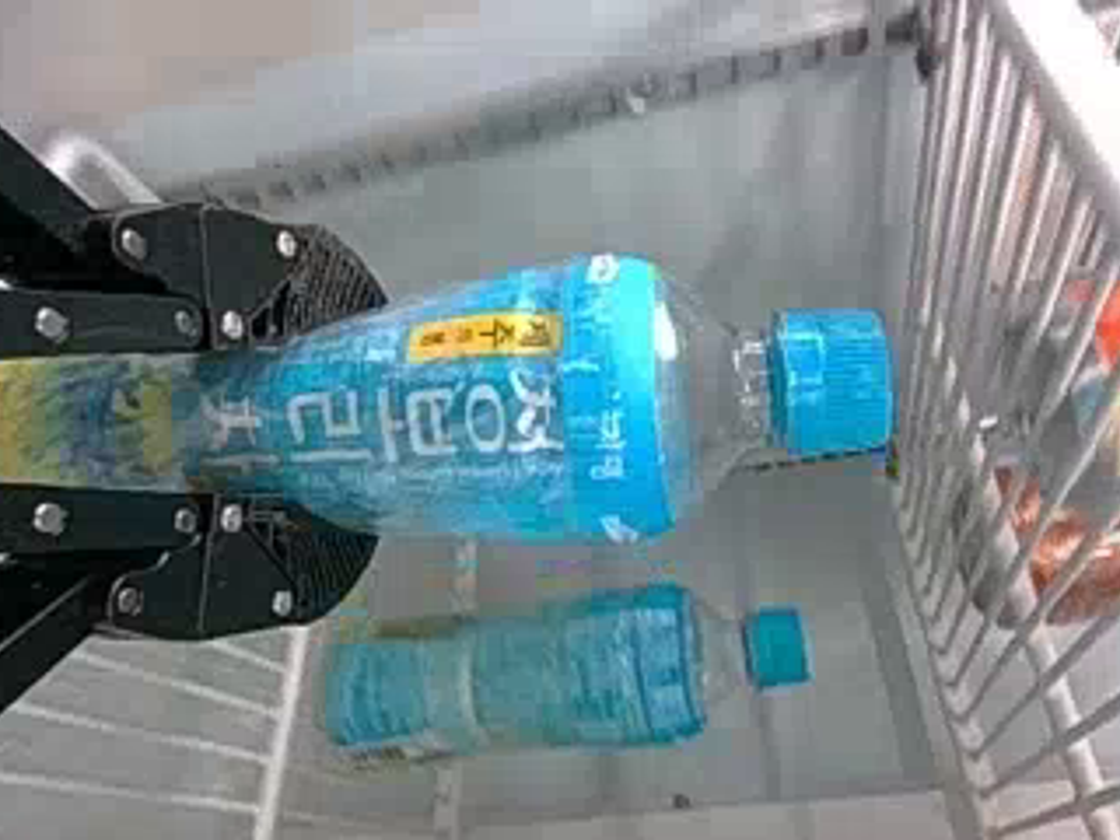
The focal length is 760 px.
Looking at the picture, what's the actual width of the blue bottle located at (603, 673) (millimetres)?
54 millimetres
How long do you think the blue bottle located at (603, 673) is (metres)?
0.197 metres
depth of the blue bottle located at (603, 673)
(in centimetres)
29.4 centimetres
